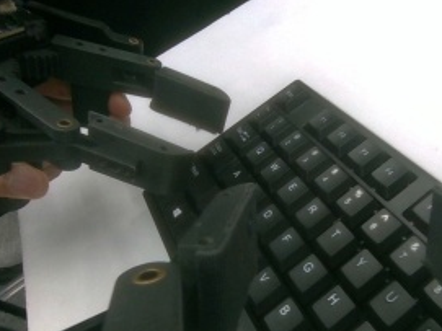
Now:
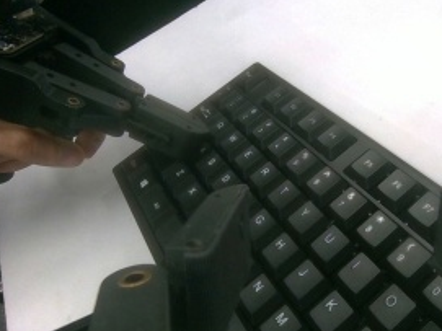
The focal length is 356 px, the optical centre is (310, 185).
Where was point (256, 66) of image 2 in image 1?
[297, 83]
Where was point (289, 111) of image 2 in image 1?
[337, 139]
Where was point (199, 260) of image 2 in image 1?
on the gripper
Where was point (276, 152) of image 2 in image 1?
[324, 186]
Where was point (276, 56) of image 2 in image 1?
[318, 72]
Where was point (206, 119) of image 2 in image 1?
[243, 142]
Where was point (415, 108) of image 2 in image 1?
out of view
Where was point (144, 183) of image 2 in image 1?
[176, 212]
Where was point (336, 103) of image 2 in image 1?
[385, 128]
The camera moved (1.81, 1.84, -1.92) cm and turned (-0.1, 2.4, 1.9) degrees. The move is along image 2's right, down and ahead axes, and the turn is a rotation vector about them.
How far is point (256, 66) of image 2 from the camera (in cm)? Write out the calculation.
Same point in image 1: (297, 83)
Lens distortion: small
Corrected for the turn = (297, 83) rotated by (0.1, -2.4, -1.9) degrees = (279, 83)
Disparity in x = 279 - 256 = 23 px
Pixels from centre = 279 - 310 = -31 px
Depth = (focal length * move right - pixels from centre * move ahead) / disparity = (356 * 1.81 - (-31) * (-1.92)) / 23 = (644.36 - 59.52) / 23 = 584.84 / 23 = 25.4 cm
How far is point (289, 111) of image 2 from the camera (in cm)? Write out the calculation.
Same point in image 1: (337, 139)
Lens distortion: small
Corrected for the turn = (337, 139) rotated by (0.1, -2.4, -1.9) degrees = (321, 138)
Disparity in x = 321 - 289 = 32 px
Pixels from centre = 321 - 310 = 11 px
Depth = (focal length * move right - pixels from centre * move ahead) / disparity = (356 * 1.81 - 11 * (-1.92)) / 32 = (644.36 - (-21.12)) / 32 = 665.48 / 32 = 20.8 cm
